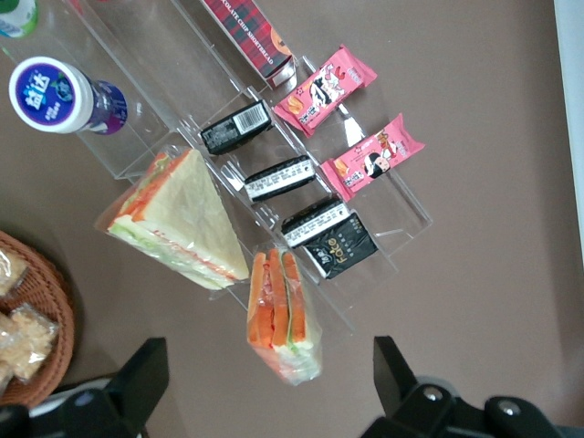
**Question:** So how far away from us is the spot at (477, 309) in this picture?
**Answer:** around 544 mm

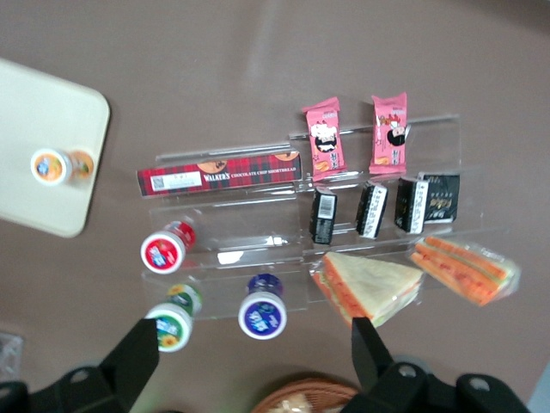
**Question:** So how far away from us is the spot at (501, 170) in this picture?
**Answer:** around 589 mm

